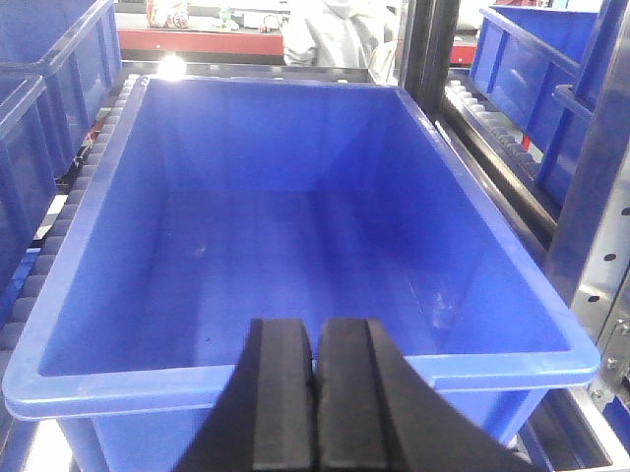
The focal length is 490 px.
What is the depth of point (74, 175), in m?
0.73
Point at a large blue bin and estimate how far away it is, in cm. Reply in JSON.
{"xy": [243, 199], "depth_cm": 70.8}
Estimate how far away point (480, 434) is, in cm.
7.5
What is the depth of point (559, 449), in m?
0.44
